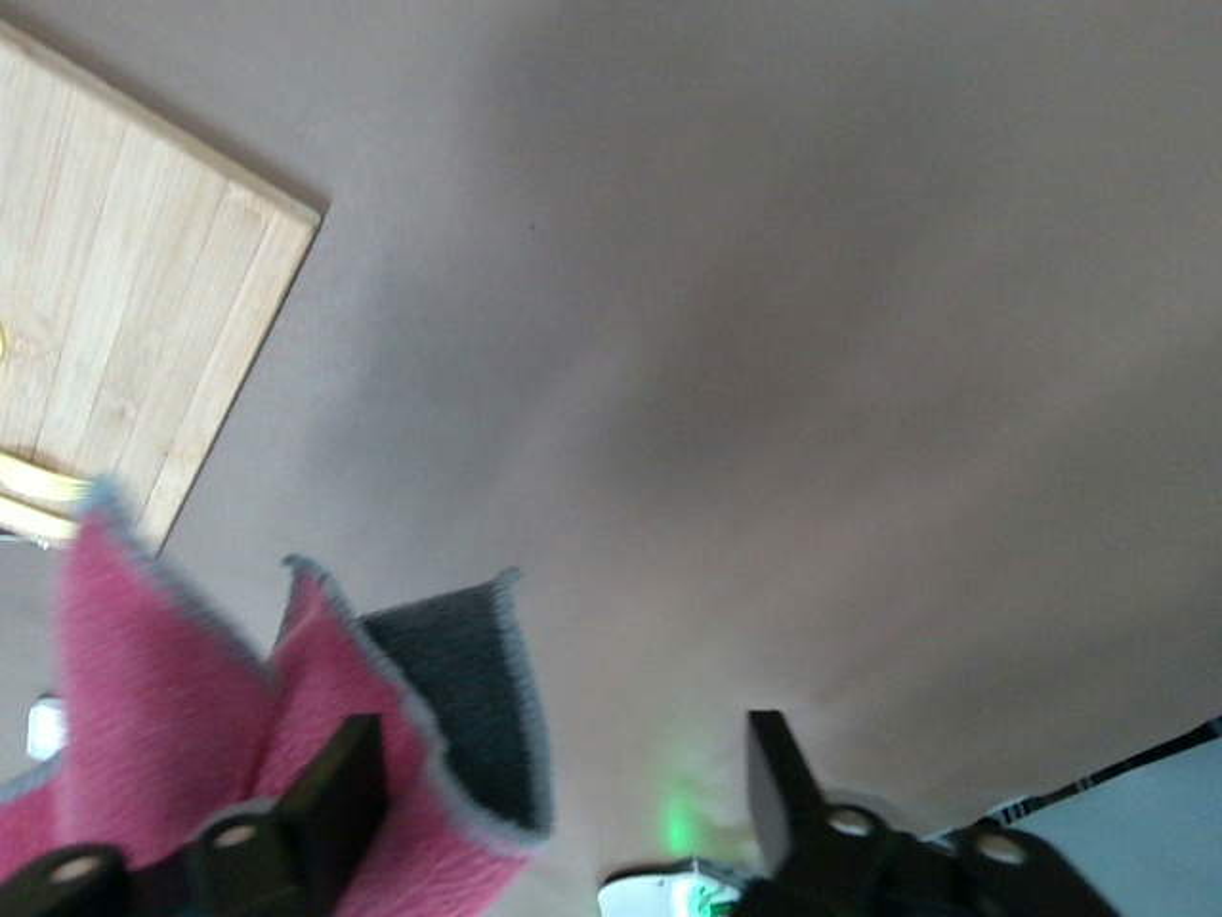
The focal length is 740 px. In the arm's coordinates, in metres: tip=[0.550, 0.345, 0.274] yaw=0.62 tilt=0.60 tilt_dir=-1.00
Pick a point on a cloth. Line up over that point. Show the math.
Cloth: at (188, 726)
Spot straight below the gripper: (606, 222)
Offset right in the picture ≈ -0.090 m
Offset up in the picture ≈ -0.008 m
Picture right, in the arm's axes = (cos(yaw), sin(yaw)) = (cos(0.62), sin(0.62)) = (0.814, 0.581)
Picture up, in the arm's axes = (-sin(yaw), cos(yaw)) = (-0.581, 0.814)
Move = offset right × picture right + offset up × picture up = -0.090 × (0.814, 0.581) + (-0.008) × (-0.581, 0.814) = (-0.069, -0.059) m
Goal = tip + move = (0.550, 0.345) + (-0.069, -0.059) = (0.481, 0.286) m
Length of the move = √((-0.069)² + (-0.059)²) = 0.091 m
Lined up before the move (within 0.02 m)? 0.091 ≥ 0.02, so no
